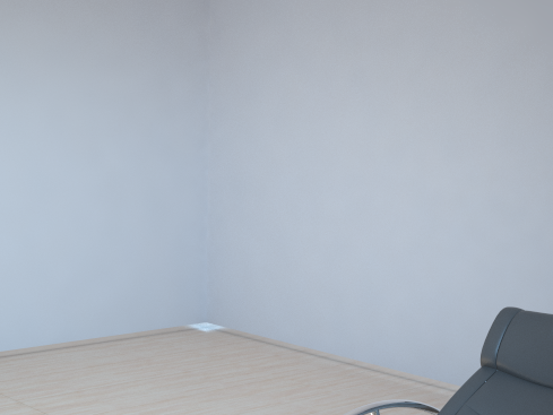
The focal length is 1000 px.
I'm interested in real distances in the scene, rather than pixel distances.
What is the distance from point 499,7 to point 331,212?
74.6 inches

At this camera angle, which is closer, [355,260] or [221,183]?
[355,260]

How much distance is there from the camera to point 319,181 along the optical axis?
23.8 feet

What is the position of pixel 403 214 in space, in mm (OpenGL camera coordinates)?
(844, -47, -6681)

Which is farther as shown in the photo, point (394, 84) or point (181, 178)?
point (181, 178)

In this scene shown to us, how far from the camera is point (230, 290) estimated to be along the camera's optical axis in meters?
8.06

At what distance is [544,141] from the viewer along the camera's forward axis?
5866mm

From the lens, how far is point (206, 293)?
8285 millimetres

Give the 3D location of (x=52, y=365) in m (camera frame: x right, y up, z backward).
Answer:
(-1.54, -1.09, -6.85)

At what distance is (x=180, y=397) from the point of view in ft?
20.0

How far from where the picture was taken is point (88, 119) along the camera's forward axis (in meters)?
7.43

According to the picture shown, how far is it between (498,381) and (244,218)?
167 inches

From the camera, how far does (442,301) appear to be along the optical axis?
6453mm

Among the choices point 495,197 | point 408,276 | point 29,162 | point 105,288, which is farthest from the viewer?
point 105,288

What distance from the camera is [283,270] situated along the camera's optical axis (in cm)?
758

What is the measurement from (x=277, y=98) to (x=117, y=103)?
120cm

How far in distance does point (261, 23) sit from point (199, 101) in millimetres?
861

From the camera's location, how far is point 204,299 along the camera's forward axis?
8272 mm

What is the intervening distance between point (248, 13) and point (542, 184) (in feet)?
9.58

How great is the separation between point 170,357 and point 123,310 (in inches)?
30.3

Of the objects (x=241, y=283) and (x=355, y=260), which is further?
(x=241, y=283)

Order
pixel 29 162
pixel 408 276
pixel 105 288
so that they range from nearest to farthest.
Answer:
pixel 408 276, pixel 29 162, pixel 105 288

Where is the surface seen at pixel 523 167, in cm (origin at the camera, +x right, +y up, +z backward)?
(147, 23, -598)
